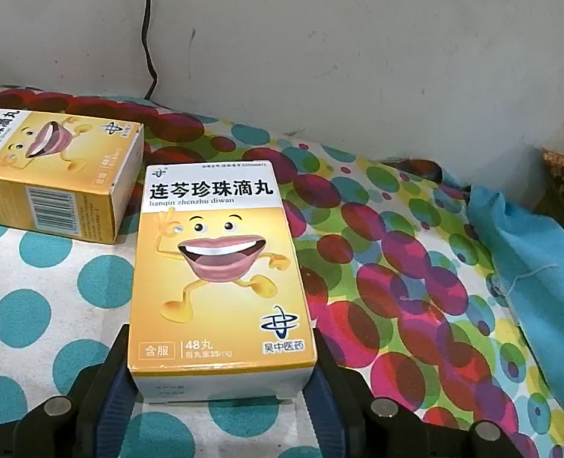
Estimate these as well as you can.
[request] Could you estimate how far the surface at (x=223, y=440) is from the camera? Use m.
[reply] I'd say 0.104 m.
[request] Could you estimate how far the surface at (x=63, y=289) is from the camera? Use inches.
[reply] I'd estimate 4.8 in.
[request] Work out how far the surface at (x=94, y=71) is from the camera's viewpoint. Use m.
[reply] About 0.203 m from the camera.
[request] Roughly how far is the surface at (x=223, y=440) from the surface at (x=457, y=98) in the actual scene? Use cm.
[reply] The distance is about 23.1 cm.
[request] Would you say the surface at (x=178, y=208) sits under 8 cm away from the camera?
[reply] no
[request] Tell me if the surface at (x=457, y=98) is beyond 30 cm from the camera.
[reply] no
